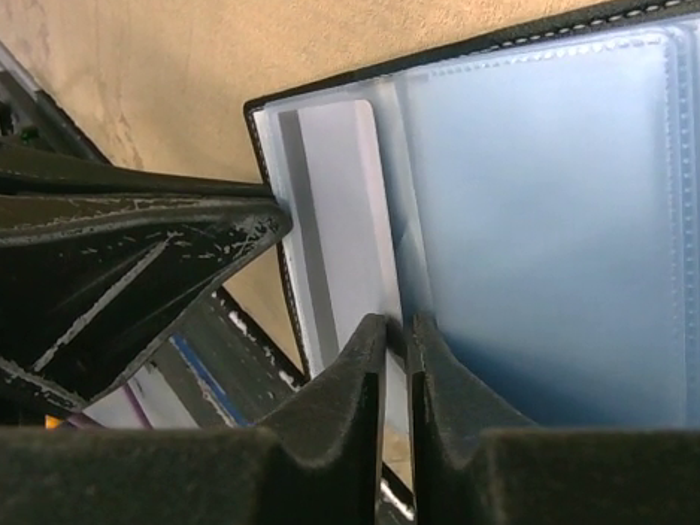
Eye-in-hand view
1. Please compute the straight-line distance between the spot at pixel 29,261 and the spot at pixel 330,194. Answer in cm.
Somewhere around 8 cm.
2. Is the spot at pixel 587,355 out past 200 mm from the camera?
no
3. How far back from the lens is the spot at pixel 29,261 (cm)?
15 cm.
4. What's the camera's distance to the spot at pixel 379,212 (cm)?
Estimated at 14 cm.
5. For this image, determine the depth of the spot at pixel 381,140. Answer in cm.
14 cm from the camera.
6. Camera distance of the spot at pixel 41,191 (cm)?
About 16 cm.
